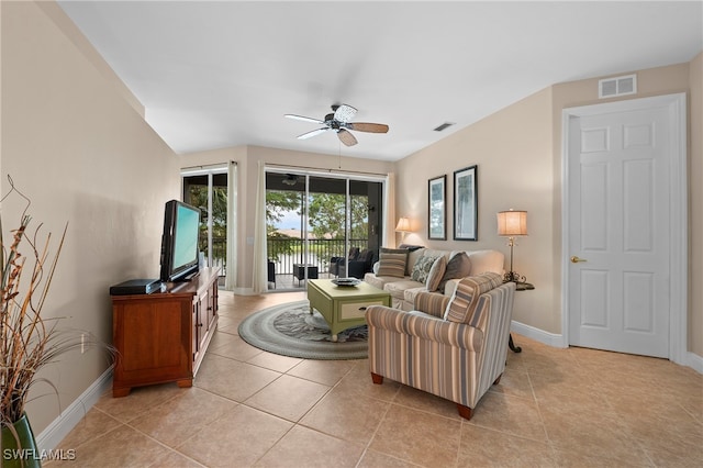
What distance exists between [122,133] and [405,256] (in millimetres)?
3810

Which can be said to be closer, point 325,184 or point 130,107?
point 130,107

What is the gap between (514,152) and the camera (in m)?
3.51

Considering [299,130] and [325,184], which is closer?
[299,130]

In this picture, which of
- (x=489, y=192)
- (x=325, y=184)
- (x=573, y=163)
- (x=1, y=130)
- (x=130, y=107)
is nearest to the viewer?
(x=1, y=130)

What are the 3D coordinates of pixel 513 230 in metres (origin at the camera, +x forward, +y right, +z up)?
(3.08, 1.68, 0.04)

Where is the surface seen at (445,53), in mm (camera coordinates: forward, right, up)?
(2518, 794, 1528)

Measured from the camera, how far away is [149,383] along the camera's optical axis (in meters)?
2.11

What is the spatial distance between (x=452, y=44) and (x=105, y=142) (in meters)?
2.75

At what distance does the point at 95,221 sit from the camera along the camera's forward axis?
80.7 inches

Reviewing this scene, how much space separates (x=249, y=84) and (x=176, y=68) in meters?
0.66

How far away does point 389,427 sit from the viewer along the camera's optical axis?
1748mm

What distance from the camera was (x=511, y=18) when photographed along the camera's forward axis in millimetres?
2102

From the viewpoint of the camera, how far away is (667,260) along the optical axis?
8.84ft

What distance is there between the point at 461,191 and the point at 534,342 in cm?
217

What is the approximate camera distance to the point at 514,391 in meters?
2.16

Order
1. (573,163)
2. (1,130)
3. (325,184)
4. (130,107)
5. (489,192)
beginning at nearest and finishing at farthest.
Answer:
1. (1,130)
2. (130,107)
3. (573,163)
4. (489,192)
5. (325,184)

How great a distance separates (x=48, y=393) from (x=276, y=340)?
5.79ft

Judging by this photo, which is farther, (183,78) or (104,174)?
(183,78)

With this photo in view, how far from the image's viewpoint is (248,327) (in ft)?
11.4

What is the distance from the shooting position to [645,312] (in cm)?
279

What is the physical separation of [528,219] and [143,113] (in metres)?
4.70

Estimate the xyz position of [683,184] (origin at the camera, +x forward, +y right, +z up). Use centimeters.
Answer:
(259, 289, 43)
